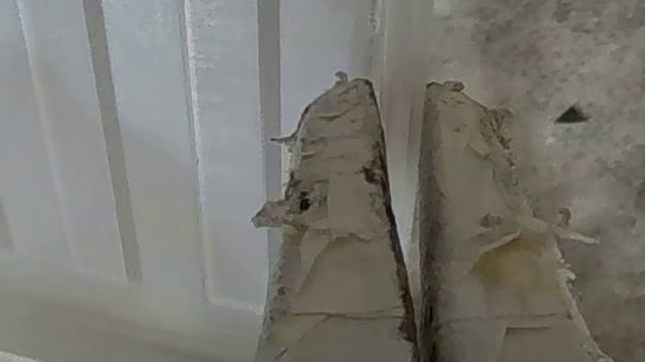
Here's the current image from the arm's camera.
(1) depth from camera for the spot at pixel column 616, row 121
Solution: 15.3 in
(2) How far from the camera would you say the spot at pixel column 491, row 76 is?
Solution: 15.4 in
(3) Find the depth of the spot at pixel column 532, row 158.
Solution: 16.3 in
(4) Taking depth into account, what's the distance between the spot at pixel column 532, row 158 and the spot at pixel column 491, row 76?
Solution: 2.1 in
